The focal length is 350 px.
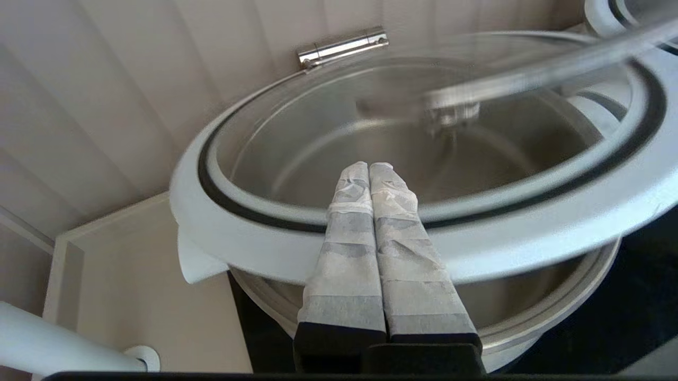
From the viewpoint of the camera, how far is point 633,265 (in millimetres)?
320

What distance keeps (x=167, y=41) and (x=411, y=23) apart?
0.295 m

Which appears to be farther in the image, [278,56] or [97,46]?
[278,56]

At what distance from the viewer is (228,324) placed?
344mm

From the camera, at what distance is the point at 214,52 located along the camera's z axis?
1.237ft

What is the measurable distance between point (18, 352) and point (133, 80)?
26.3 cm

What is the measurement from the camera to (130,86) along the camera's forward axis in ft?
1.194

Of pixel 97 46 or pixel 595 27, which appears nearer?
pixel 97 46

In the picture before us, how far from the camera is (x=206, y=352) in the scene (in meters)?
0.330

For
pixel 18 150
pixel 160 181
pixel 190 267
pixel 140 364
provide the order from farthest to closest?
pixel 160 181 → pixel 18 150 → pixel 140 364 → pixel 190 267

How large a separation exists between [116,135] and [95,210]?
0.117m

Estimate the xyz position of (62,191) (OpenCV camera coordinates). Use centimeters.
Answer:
(-33.0, -0.2, 40.6)

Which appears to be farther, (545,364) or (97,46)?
(97,46)

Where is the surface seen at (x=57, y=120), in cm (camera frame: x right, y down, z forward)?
(-29.5, -7.5, 35.6)

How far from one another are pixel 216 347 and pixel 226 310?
0.036 meters

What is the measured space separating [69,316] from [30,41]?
0.273 meters

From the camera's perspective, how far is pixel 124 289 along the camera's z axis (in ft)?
1.269

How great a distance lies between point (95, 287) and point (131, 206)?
11.0 cm

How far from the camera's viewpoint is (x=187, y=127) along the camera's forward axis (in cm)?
42.0

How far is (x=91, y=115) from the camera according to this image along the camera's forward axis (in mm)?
367

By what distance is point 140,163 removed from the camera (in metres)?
0.424

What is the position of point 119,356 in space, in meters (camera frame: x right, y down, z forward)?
(-0.194, 0.144, 0.300)

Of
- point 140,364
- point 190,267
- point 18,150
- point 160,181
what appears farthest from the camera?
point 160,181
